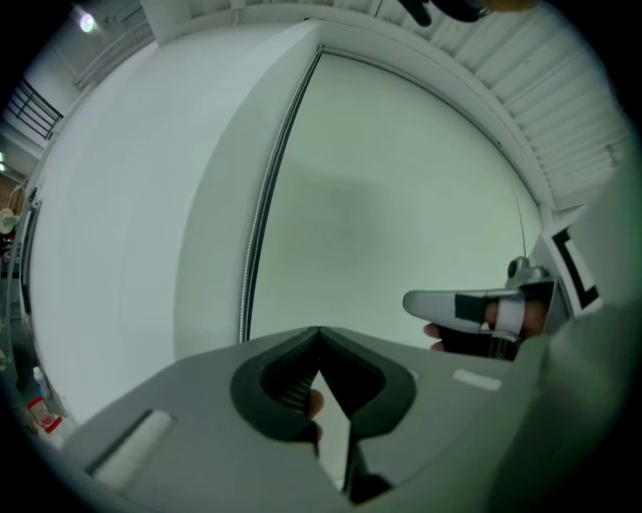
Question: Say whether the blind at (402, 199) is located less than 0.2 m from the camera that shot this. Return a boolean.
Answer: False

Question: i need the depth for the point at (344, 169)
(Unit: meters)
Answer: About 0.345 m.

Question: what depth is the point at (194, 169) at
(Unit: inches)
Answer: It's 4.4 in away.

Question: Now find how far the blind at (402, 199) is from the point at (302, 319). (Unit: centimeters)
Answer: Straight line: 38.4 cm.

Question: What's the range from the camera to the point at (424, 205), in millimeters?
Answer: It's 373 mm away.

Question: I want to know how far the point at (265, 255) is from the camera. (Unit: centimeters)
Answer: It's 29.2 cm away.

